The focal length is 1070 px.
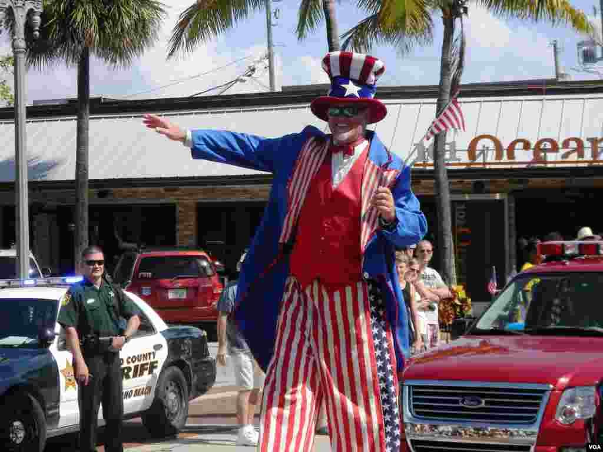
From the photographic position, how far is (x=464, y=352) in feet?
20.1

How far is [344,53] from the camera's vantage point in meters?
4.26

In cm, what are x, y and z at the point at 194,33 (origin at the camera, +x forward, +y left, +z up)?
(1681, 169, 303)

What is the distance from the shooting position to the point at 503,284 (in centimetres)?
2464

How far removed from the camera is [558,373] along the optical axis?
551 cm

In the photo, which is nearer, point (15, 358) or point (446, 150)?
point (15, 358)

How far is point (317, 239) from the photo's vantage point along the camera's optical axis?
13.2 ft

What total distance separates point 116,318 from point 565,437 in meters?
3.43

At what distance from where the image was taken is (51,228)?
27.8 metres

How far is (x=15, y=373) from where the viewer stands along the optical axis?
788cm

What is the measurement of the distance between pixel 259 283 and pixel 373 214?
1.77 ft

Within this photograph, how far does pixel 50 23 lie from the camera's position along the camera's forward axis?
818 inches

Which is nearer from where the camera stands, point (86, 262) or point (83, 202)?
point (86, 262)

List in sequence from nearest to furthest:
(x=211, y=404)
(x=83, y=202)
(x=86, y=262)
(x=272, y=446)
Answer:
(x=272, y=446)
(x=86, y=262)
(x=211, y=404)
(x=83, y=202)

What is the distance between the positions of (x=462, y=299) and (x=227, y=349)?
2.81m

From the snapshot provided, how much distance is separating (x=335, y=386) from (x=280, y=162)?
91cm

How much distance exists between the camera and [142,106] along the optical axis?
27.5m

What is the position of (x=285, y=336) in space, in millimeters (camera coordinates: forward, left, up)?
(4059, 62, -423)

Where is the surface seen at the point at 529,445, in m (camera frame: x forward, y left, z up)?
(5.49, -1.18, -1.13)

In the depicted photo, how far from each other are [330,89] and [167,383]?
5654mm

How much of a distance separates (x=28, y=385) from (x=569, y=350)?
4.07 meters

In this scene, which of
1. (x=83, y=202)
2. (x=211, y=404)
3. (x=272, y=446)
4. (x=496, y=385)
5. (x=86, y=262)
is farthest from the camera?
(x=83, y=202)

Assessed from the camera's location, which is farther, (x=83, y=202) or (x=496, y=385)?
(x=83, y=202)
